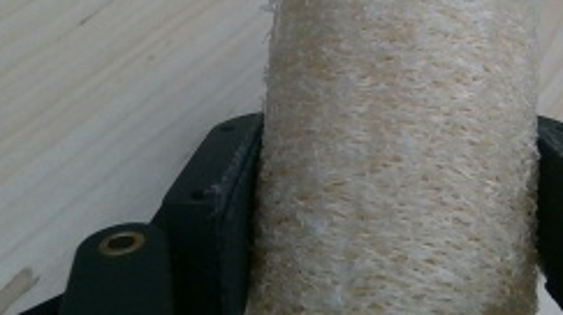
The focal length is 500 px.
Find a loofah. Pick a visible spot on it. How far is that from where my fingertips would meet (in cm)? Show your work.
Where the fingertips would meet: at (388, 154), depth ≈ 11.4 cm
Loofah: at (390, 313), depth ≈ 6.5 cm
Ahead = object depth - fingertip depth = 6.5 - 11.4 = -4.9 cm
Right of the fingertips ≈ -0.4 cm
Down from the fingertips ≈ 1.8 cm
Straight-line distance = sqrt(ahead^2 + right^2 + down^2) = sqrt((-4.9)^2 + (-0.4)^2 + 1.8^2) = 5.2 cm
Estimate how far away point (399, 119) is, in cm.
7.1
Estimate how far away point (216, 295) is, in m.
0.07
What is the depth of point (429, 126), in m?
0.07
